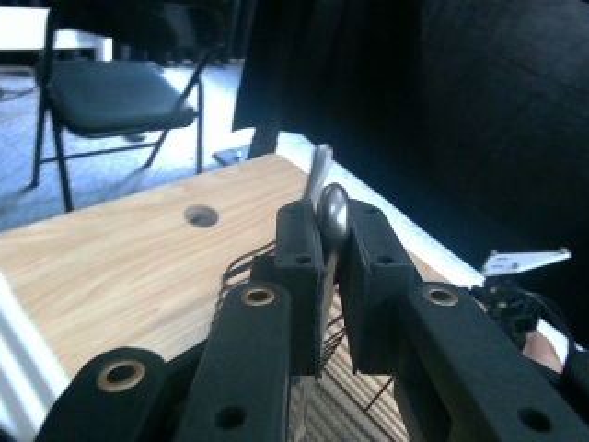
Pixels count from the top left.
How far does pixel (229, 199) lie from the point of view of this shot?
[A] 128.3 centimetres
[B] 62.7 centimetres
B
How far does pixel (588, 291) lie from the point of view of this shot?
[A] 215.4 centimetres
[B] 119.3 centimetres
B
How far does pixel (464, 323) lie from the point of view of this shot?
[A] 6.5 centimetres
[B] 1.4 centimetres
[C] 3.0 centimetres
A
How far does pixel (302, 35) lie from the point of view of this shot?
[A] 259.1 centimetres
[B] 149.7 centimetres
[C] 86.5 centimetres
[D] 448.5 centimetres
B
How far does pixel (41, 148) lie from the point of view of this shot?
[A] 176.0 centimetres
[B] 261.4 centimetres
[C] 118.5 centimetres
C
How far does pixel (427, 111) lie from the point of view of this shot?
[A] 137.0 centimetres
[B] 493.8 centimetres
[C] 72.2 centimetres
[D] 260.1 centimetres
A
